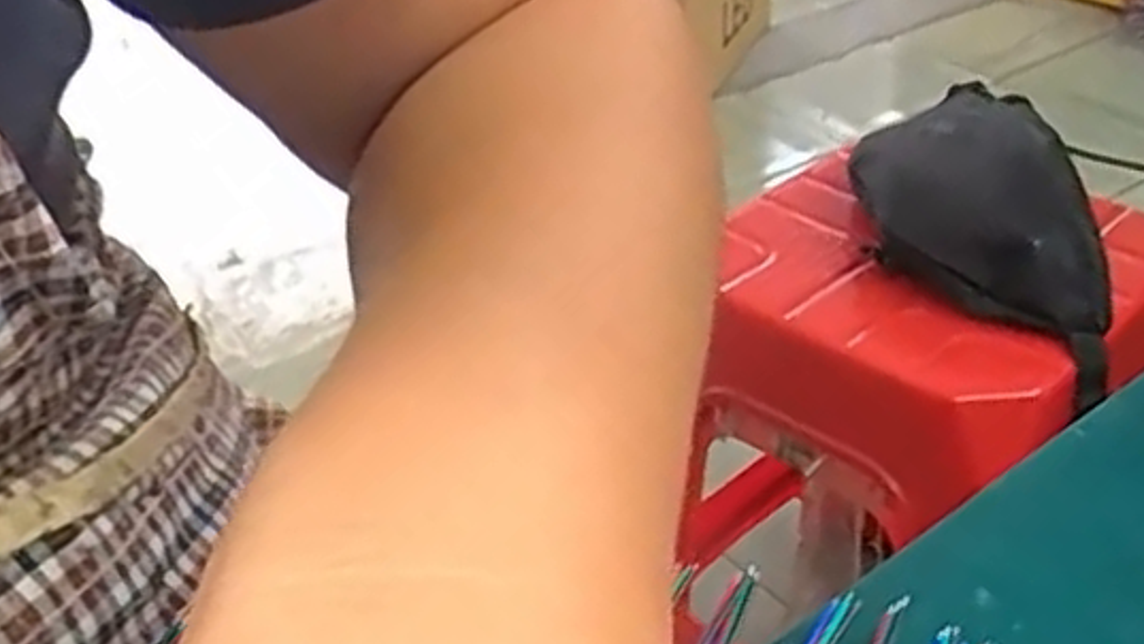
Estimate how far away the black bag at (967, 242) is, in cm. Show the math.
Edges: (917, 111), (1086, 411)
Physical span ≈ 22.4 cm
Span in pixels = √((1086 − 917)² + (411 − 111)²) = 344 px
Focal length ≈ 1220 px
Distance = focal length × physical span ÷ span in pixels = 1220 × 22.4 ÷ 344 = 79.4 cm
